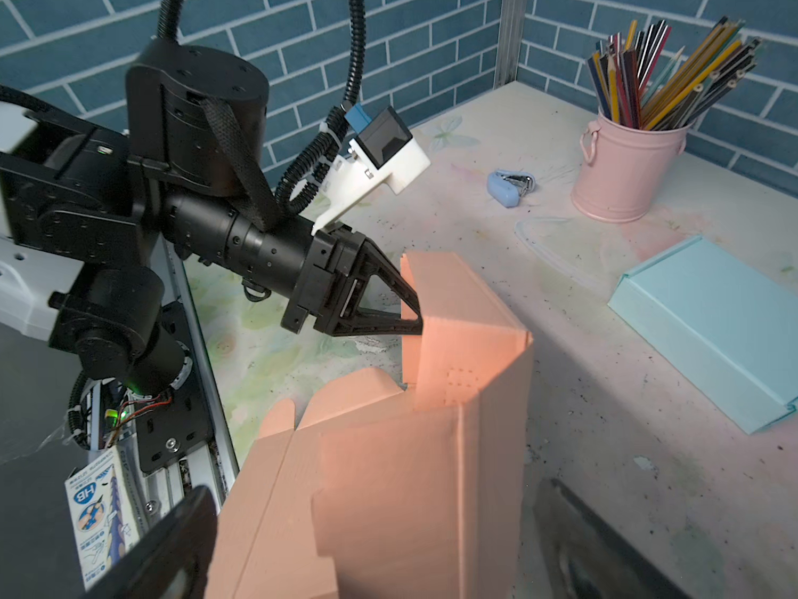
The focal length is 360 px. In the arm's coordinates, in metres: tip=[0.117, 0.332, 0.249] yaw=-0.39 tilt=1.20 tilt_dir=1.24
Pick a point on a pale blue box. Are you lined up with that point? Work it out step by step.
Pale blue box: pixel (761, 351)
Spot straight below the gripper: (414, 590)
Offset right in the picture ≈ 0.305 m
Offset up in the picture ≈ 0.139 m
Picture right, in the arm's axes = (cos(yaw), sin(yaw)) = (cos(-0.39), sin(-0.39)) = (0.925, -0.380)
Picture up, in the arm's axes = (-sin(yaw), cos(yaw)) = (0.380, 0.925)
Move = offset right · picture right + offset up · picture up = 0.305 · (0.925, -0.380) + 0.139 · (0.380, 0.925) = (0.335, 0.013) m
Target = tip + move = (0.117, 0.332) + (0.335, 0.013) = (0.452, 0.345) m
Distance to move = √(0.335² + 0.013²) = 0.335 m
Lined up (within 0.02 m)? 0.335 ≥ 0.02, so no
